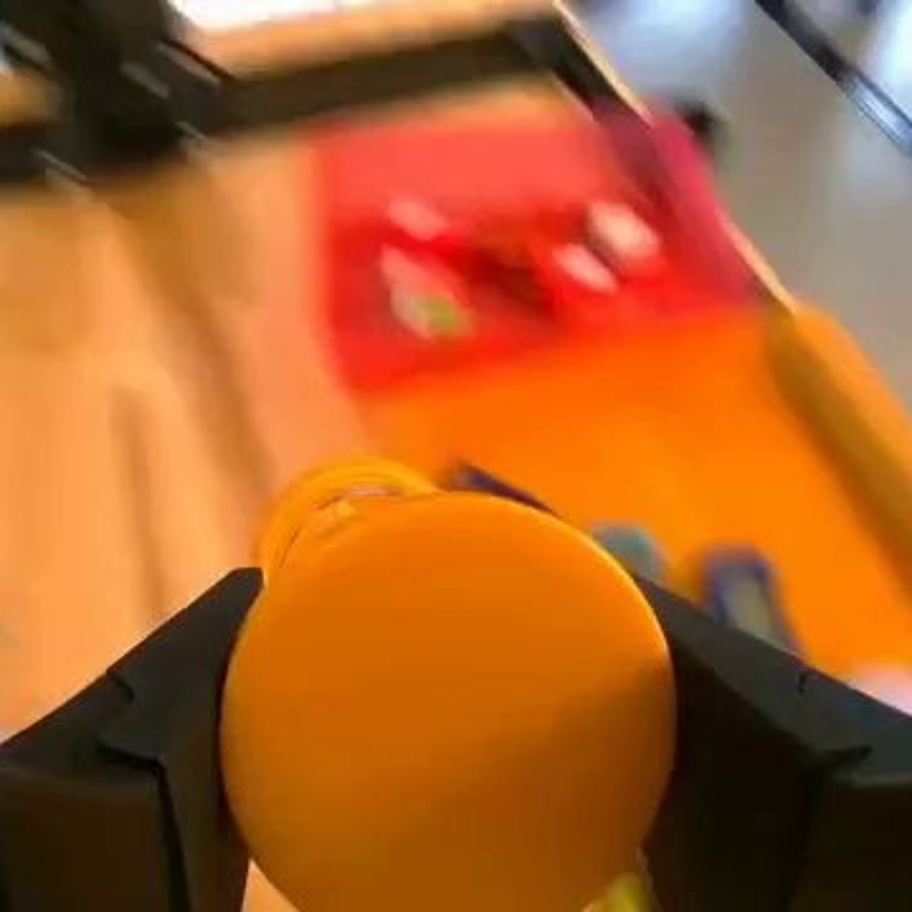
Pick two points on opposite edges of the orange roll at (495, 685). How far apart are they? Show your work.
True size ~ 4.2 cm
Opposite edges: (226, 685), (672, 685)
Apparent size = 672 - 226 = 446 px
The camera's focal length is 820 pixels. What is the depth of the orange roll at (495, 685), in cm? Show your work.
Depth = focal length * true size / apparent size = 820 * 4.2 / 446 = 7.7 cm
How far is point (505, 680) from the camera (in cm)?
7.4
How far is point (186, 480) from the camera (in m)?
0.489
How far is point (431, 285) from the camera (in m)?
0.529
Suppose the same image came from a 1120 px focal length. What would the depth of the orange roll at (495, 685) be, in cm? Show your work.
Depth = focal length * true size / apparent size = 1120 * 4.2 / 446 = 10.5 cm
